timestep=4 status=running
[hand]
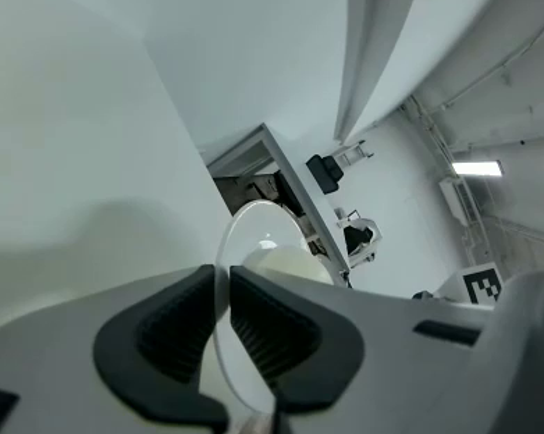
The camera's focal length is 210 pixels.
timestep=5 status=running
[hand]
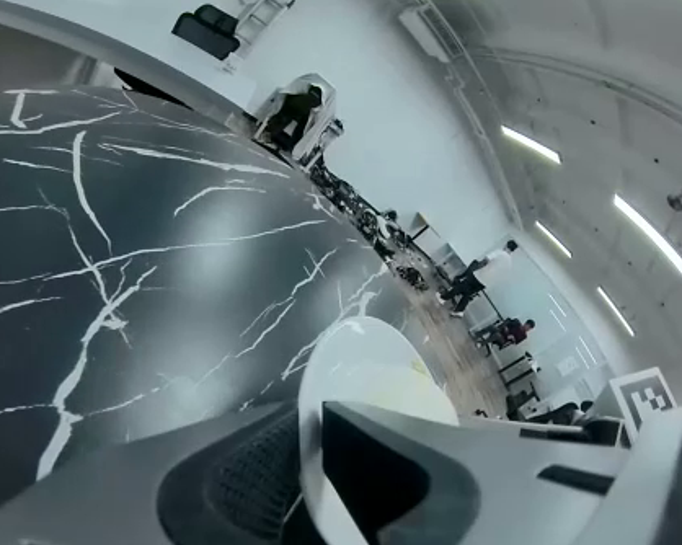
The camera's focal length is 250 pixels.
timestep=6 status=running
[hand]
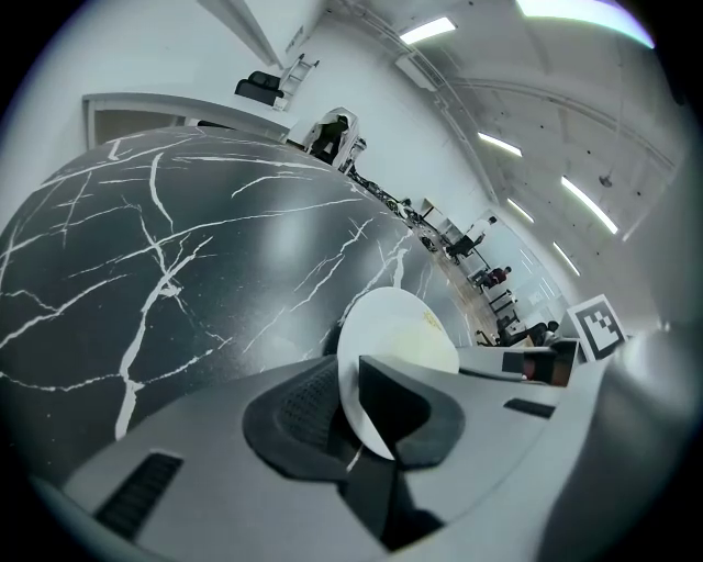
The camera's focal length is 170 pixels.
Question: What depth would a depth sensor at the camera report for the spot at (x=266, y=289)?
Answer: 11.8 cm

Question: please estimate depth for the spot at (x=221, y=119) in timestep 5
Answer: 53.7 cm

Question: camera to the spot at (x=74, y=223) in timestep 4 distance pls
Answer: 11.0 cm

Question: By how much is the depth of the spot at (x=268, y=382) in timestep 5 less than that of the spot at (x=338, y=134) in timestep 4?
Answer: 340.4 cm

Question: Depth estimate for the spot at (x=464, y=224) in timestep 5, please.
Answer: 603.2 cm

